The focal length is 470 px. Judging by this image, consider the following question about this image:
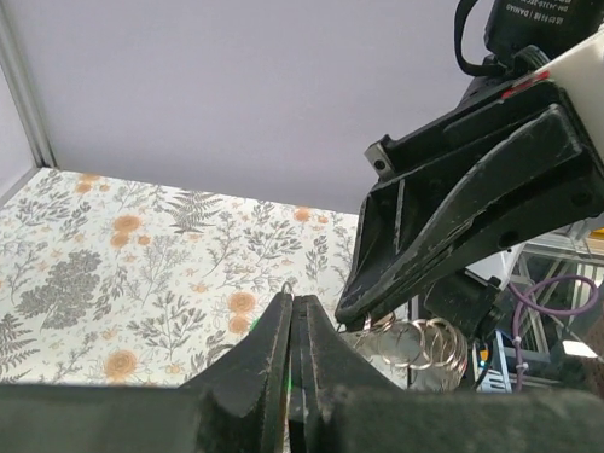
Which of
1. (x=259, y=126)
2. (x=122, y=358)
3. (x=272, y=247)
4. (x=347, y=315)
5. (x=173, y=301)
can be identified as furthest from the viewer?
(x=259, y=126)

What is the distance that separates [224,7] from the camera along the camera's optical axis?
71.7 centimetres

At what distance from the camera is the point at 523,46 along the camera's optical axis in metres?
0.250

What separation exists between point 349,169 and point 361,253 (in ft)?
2.127

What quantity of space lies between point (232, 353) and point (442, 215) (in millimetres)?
132

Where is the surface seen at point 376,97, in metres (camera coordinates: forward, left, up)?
(0.768, -0.120, 0.209)

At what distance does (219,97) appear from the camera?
81.1 cm

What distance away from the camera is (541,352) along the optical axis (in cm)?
65.2

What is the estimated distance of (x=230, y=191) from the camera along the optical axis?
0.933m

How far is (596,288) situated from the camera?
2.482 ft

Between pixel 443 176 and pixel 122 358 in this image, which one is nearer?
pixel 443 176

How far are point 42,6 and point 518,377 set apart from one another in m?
0.908

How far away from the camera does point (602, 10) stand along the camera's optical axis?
23.3 centimetres

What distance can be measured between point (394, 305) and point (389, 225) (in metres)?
0.049

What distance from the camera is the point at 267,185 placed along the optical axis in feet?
2.989

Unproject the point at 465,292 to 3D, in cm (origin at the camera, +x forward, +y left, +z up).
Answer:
(54.1, -19.0, -7.7)

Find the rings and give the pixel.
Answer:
(419, 342)
